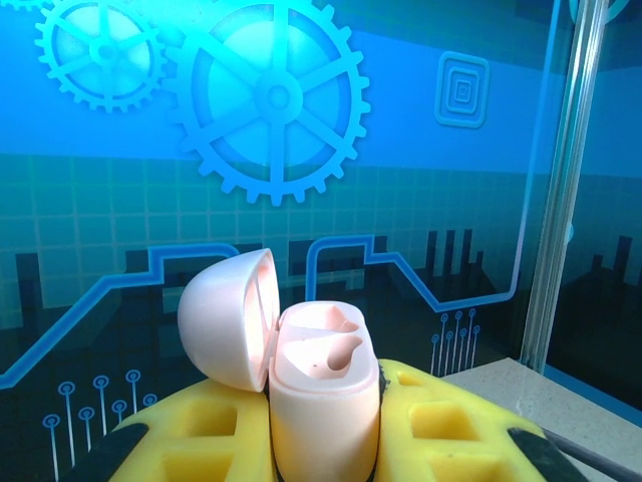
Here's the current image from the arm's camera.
Depth of the pale pink charging case @ (321, 346) from the viewer? A rough figure will do. Answer in a sentence.
The camera is separated from the pale pink charging case @ (321, 346) by 0.08 m.
Please identify which of the point at (220, 22) and the point at (341, 377) is nearest the camera. Answer in a sentence.
Of the point at (220, 22) and the point at (341, 377), nearest the camera position is the point at (341, 377).
What's the range from the camera to the point at (513, 385)? A rough figure will do. Answer in a sentence.
The picture puts the point at (513, 385) at a depth of 0.75 m.
Of the two, the point at (81, 35) and the point at (438, 240), which one is farther back? Answer in a sentence.
Between the point at (438, 240) and the point at (81, 35), the one that lies farther from the camera is the point at (438, 240).
The point at (330, 113): how much farther than the point at (140, 219)? A rough figure will do. Answer in a sentence.
Depth-wise, the point at (330, 113) exceeds the point at (140, 219) by 0.09 m.
